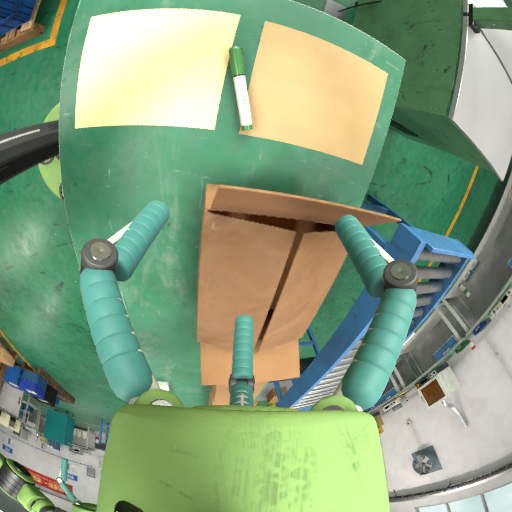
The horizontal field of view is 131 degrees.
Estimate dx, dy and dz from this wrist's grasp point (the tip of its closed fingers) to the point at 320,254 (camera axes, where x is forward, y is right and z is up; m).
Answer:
(0.197, 0.101, 0.004)

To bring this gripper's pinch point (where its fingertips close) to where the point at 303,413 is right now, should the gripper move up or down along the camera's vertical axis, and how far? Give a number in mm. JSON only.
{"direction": "down", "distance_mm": 27}

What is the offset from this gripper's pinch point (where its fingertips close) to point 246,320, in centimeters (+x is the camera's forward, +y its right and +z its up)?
(2.7, -0.3, -4.5)

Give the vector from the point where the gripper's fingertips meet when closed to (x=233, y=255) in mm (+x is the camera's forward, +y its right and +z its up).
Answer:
(176, -27, 3)

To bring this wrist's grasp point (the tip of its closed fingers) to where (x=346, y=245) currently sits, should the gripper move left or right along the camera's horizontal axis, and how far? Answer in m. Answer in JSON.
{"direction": "right", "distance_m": 0.046}

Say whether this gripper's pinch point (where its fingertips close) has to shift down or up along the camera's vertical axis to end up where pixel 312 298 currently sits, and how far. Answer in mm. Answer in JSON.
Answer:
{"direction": "down", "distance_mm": 76}

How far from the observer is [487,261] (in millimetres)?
1950

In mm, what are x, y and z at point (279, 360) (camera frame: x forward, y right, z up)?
(468, 53, -237)

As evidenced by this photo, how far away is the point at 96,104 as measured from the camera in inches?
8.94

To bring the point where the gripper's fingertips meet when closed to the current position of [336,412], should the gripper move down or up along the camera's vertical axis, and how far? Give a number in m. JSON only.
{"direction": "down", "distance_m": 0.030}

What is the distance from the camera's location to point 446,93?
0.330m

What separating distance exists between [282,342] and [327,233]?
0.902ft

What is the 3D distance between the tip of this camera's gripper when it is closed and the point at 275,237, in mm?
161

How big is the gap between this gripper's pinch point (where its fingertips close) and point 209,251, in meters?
0.186

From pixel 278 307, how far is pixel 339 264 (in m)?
0.129

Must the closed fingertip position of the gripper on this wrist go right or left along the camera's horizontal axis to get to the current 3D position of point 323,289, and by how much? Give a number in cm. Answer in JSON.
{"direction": "right", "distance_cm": 12.8}

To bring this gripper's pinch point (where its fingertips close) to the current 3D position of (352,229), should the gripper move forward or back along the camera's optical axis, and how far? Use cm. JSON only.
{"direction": "back", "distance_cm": 3.1}

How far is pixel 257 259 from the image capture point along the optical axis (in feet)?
1.006

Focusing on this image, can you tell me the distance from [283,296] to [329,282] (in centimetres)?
10.1

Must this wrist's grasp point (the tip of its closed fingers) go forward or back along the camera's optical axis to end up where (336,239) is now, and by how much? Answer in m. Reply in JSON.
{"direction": "forward", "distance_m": 0.193}
